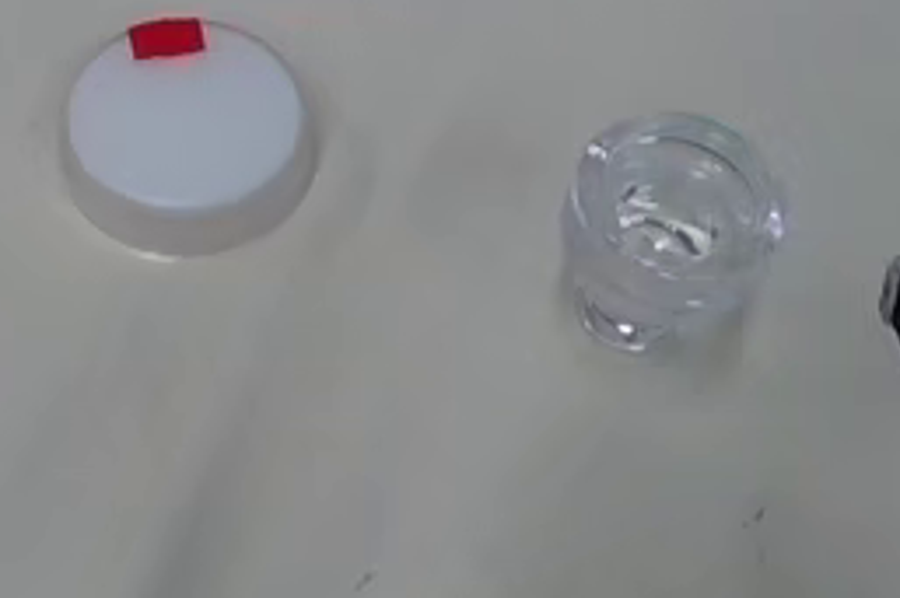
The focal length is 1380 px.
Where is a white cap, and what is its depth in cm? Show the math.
Pixel: (190, 148)
Edge pixels: (64, 136), (313, 136)
Size in pixels = 313 − 64 = 249 px
True size ≈ 3.7 cm
Depth = focal length × true size / size in pixels = 1380 × 3.7 / 249 = 20.5 cm
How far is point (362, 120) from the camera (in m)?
0.219
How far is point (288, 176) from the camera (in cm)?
20.7
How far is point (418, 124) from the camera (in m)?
0.219
